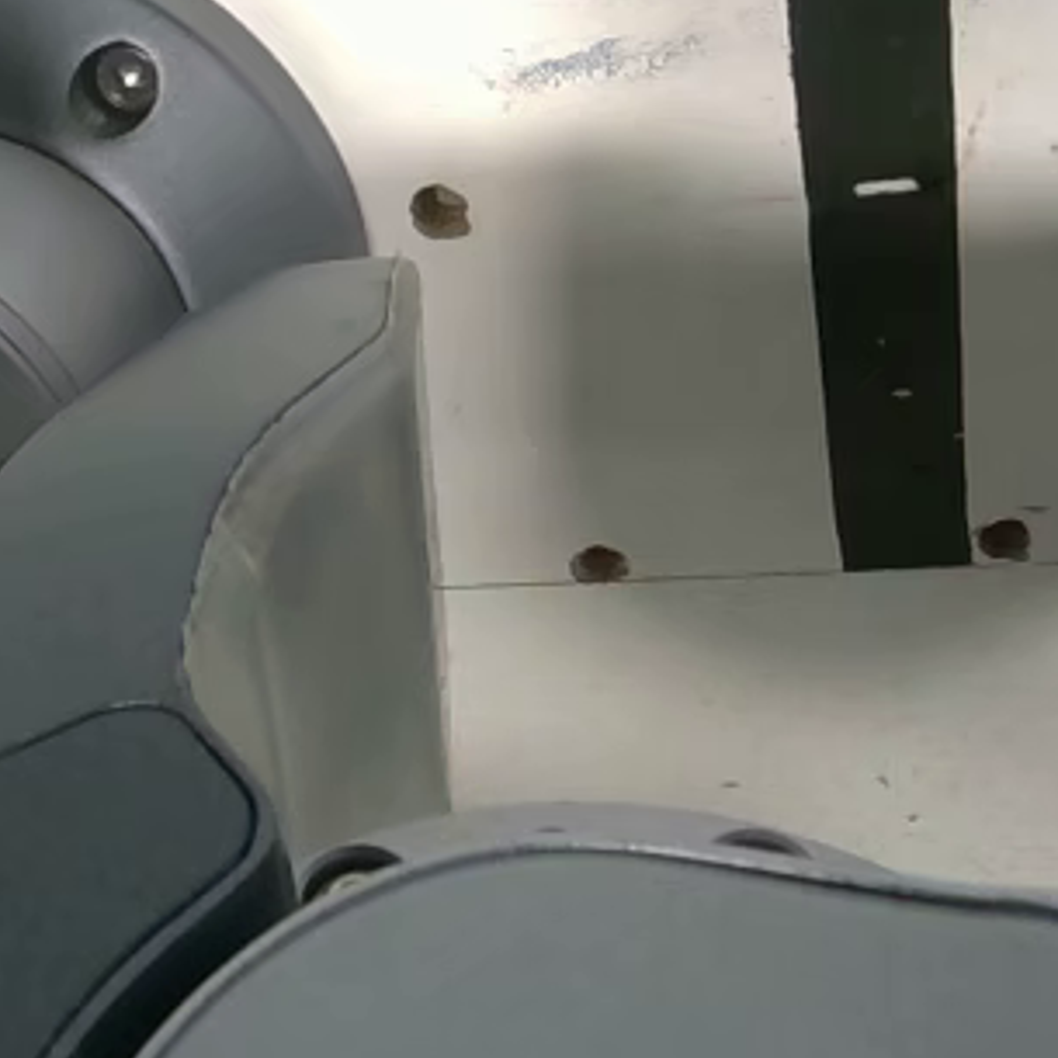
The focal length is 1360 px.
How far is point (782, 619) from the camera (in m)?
0.232
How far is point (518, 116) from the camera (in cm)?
19.1
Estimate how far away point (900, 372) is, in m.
0.201
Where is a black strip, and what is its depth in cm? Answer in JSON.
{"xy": [851, 88], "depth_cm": 17.9}
